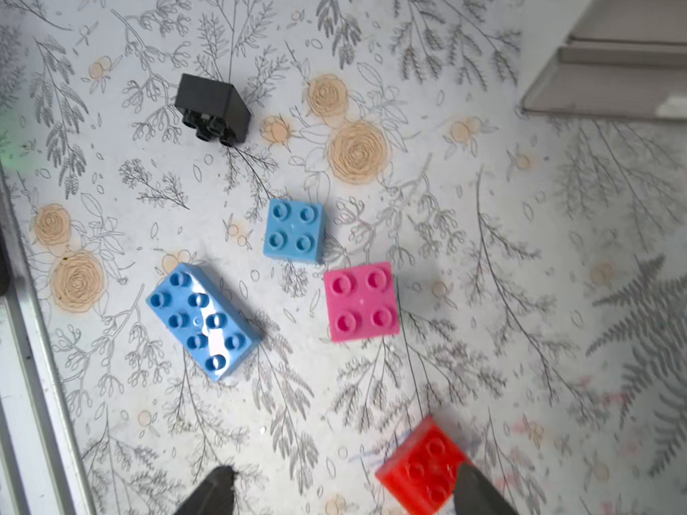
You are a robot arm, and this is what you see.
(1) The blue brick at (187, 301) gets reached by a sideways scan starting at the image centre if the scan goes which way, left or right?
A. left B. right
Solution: A
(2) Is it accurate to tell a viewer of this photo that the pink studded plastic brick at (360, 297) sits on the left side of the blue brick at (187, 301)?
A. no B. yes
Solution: A
